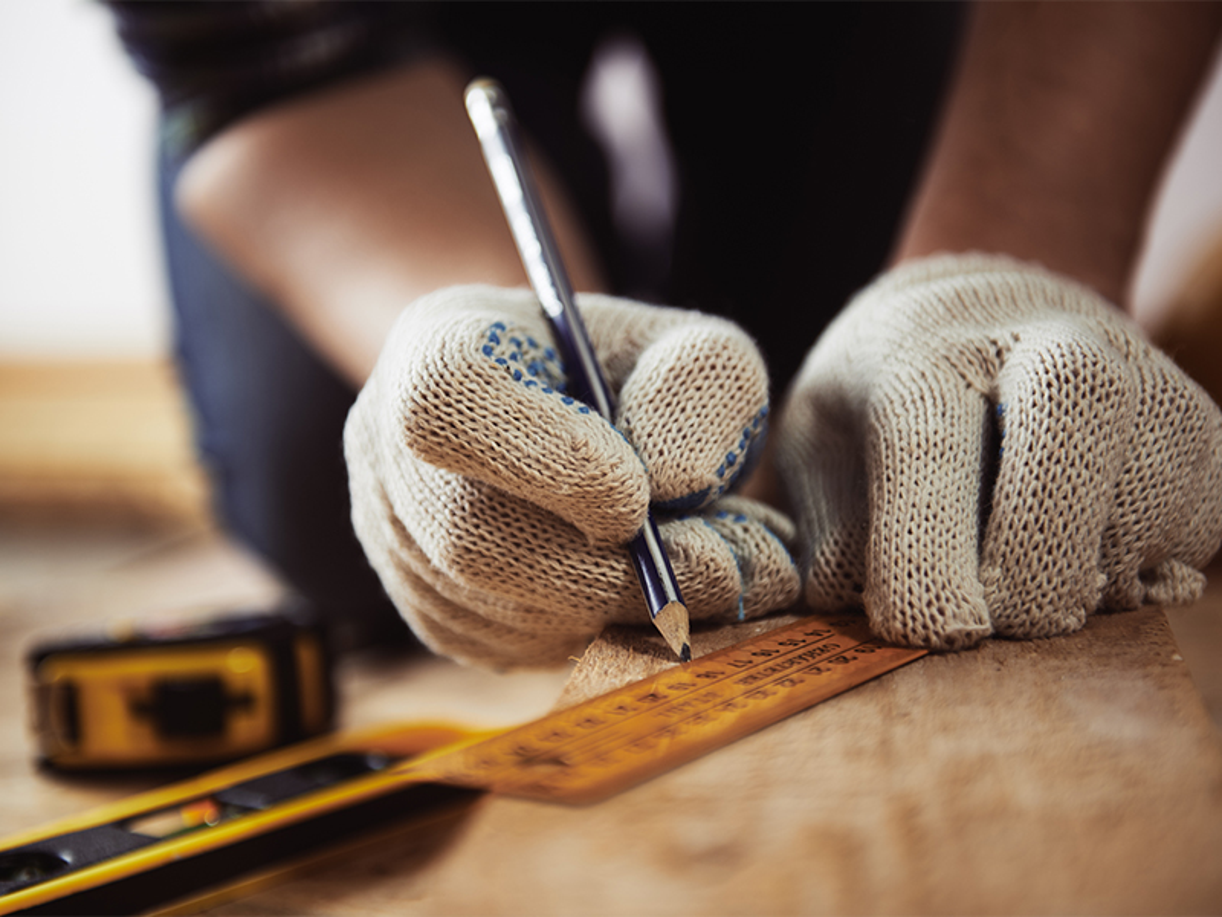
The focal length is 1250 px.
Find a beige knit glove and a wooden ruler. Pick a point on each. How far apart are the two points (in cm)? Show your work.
Beige knit glove: at (558, 474), depth ≈ 29.6 cm
Wooden ruler: at (671, 712), depth ≈ 27.5 cm
Offset across the image ≈ 5.8 cm
Depth offset = 29.6 - 27.5 = 2.1 cm
Total distance = sqrt(offset across the image^2 + depth offset^2) = sqrt(5.8^2 + 2.1^2) = 6.2 cm
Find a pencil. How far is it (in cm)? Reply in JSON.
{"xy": [567, 332], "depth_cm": 33.2}
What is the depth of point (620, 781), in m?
0.246
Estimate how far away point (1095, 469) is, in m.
0.310
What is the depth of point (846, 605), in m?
0.341
